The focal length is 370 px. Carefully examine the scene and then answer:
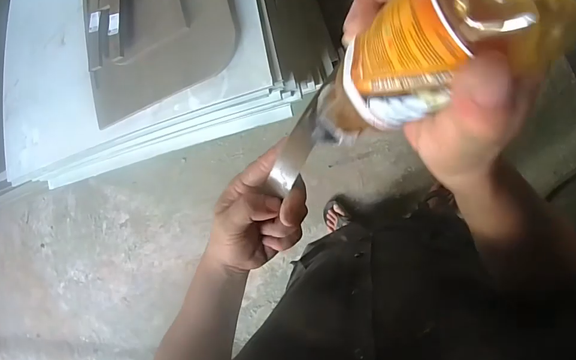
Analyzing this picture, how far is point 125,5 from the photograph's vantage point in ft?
2.883

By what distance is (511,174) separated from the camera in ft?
0.617

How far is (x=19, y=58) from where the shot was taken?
123.6 cm

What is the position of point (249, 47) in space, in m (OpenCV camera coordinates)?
(-0.099, -0.325, 0.867)

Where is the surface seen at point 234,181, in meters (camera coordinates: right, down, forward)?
(-0.048, 0.001, 0.327)

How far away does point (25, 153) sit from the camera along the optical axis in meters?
1.176

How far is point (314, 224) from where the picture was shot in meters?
1.496

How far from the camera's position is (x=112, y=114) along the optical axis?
0.965 meters

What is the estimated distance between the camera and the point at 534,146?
1.153 meters

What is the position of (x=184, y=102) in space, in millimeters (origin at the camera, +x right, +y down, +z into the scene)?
(-271, -196, 917)

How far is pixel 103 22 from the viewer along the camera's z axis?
2.926 ft

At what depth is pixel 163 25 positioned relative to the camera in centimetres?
88.7
